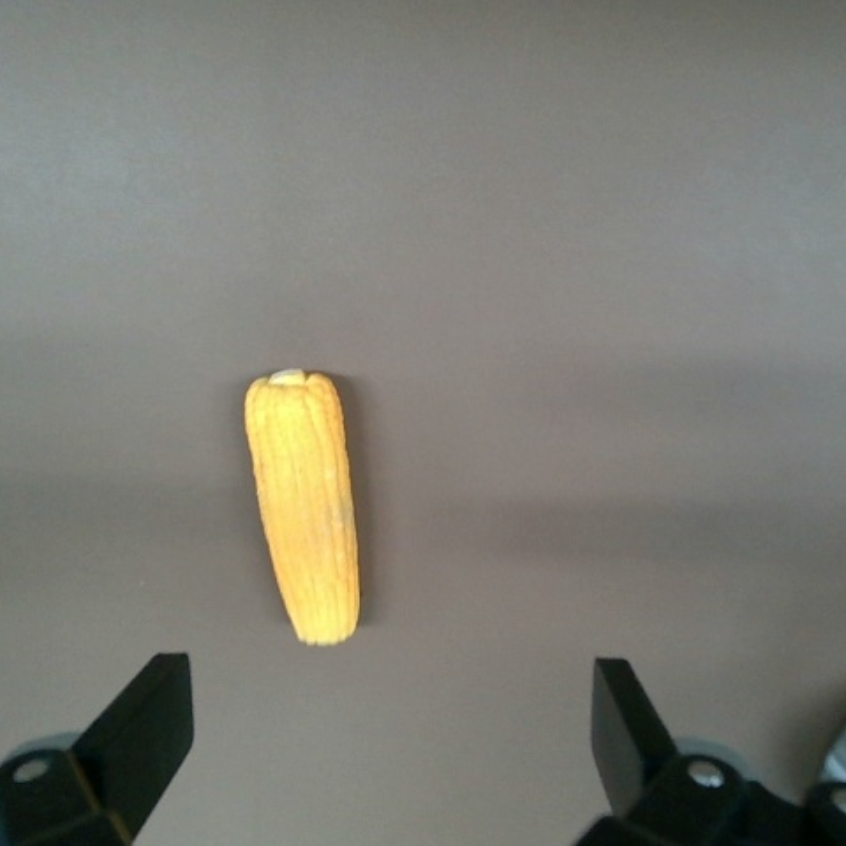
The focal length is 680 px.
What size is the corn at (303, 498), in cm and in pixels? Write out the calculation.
True size ≈ 15.7 cm
Edge pixels: (288, 370), (320, 643)
Size in the image = √((320 − 288)² + (643 − 370)²) = 275 px
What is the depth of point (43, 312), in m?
0.38
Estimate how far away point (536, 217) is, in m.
0.36
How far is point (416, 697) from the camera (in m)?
0.43
